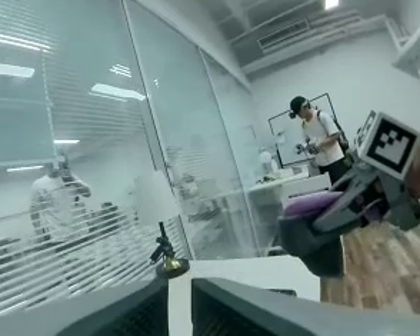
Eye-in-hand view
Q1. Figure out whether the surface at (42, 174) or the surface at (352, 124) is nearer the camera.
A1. The surface at (42, 174).

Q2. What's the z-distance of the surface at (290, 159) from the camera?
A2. 12.1 ft.

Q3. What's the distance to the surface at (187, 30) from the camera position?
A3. 6.3 ft.

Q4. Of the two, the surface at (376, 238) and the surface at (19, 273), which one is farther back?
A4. The surface at (376, 238).

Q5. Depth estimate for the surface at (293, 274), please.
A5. 1.8 ft.

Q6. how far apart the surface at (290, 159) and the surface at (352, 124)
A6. 4.0 ft.

